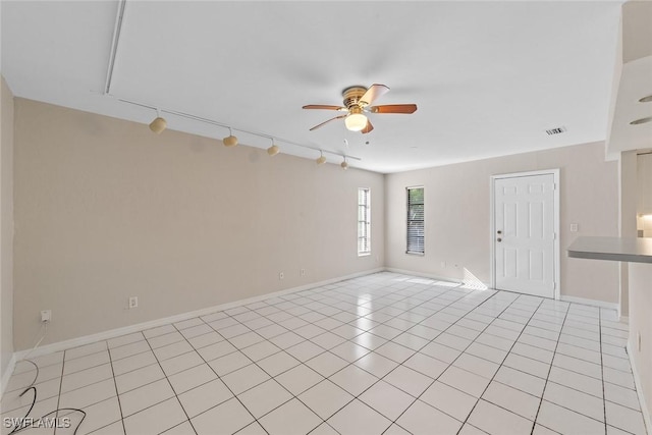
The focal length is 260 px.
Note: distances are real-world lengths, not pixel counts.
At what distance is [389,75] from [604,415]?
9.84ft

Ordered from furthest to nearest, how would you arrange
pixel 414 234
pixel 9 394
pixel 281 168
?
1. pixel 414 234
2. pixel 281 168
3. pixel 9 394

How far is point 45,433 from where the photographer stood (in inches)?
69.0

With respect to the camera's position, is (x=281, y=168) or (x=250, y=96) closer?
(x=250, y=96)

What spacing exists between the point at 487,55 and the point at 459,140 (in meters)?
2.21

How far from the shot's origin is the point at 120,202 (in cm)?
321

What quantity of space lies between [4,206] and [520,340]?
5.32m

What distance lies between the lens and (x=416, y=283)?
565cm

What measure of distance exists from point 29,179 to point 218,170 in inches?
77.3

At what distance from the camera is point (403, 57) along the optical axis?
6.59 feet

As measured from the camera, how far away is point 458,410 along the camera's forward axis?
193cm

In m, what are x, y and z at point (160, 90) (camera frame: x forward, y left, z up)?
(2.53, 1.58, 1.22)

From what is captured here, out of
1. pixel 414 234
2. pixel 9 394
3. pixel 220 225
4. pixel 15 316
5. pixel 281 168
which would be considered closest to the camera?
pixel 9 394

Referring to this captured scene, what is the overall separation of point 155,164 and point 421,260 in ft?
18.4

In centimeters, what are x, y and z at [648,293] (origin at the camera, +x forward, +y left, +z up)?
(180, -219, -52)

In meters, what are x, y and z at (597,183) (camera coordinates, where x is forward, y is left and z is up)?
(4.11, -4.21, 0.52)

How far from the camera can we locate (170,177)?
3.59 metres

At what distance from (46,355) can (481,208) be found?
671 cm

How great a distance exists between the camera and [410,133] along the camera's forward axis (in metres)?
3.75

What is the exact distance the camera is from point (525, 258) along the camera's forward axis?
4.78 metres

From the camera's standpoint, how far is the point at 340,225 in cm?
593

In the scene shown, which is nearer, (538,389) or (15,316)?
(538,389)

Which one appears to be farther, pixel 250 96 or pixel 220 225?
pixel 220 225
